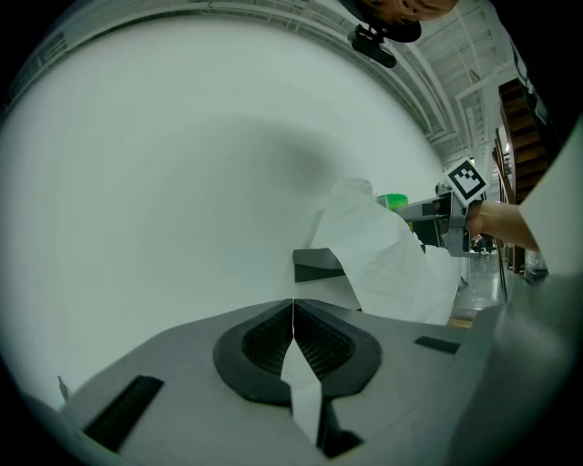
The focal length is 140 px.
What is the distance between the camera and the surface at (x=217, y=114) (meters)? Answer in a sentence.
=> As far as I can tell, the surface at (x=217, y=114) is 0.178 metres from the camera.
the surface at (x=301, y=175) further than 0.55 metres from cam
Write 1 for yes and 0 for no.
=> 0
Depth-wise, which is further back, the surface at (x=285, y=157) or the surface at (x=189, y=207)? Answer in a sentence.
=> Of the surface at (x=285, y=157) and the surface at (x=189, y=207), the more remote from the camera is the surface at (x=285, y=157).
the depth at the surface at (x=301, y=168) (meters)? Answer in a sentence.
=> The camera sees the surface at (x=301, y=168) at a depth of 0.231 metres.
